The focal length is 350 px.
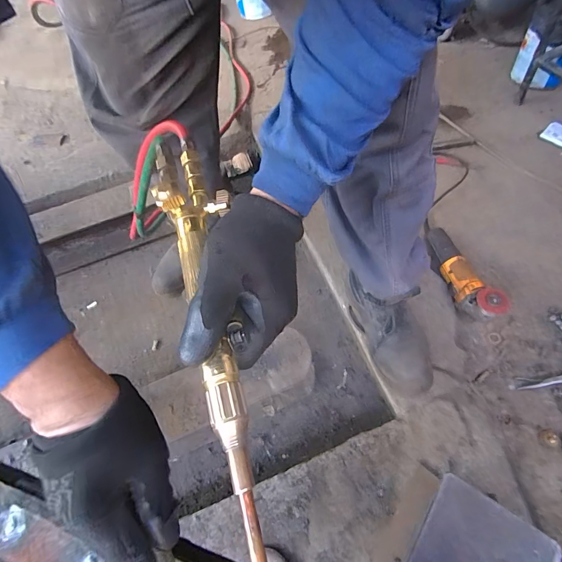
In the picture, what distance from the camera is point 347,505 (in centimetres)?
57.8

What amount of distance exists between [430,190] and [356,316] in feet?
1.135

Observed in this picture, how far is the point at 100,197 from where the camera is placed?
3.437ft

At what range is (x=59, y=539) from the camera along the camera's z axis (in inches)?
13.56

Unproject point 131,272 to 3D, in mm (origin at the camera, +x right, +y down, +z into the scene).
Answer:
(-435, -23, 1076)

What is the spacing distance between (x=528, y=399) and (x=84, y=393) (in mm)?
741

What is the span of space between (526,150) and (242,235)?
112.3 centimetres

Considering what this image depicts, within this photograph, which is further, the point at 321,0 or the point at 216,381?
the point at 321,0

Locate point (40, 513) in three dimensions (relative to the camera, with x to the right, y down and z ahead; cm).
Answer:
(-23.7, 23.3, 36.6)

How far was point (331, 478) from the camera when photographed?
603 mm

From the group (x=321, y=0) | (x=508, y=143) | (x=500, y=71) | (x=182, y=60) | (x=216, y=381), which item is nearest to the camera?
(x=216, y=381)

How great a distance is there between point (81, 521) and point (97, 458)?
0.126 feet

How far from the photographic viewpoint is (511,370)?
665mm

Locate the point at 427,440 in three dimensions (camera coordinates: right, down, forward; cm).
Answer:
(26.9, 29.3, 61.1)

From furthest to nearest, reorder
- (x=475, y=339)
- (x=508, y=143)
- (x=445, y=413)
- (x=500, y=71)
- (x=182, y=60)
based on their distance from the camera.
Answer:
(x=500, y=71) > (x=508, y=143) > (x=475, y=339) > (x=445, y=413) > (x=182, y=60)

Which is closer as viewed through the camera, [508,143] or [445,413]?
[445,413]

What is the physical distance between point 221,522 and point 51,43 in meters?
2.151

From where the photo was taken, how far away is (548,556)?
32.3 cm

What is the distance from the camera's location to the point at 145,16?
487 millimetres

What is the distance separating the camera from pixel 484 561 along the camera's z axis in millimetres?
330

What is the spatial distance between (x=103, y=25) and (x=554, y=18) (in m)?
1.134

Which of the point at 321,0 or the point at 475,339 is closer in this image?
the point at 321,0

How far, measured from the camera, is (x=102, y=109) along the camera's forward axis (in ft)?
1.990
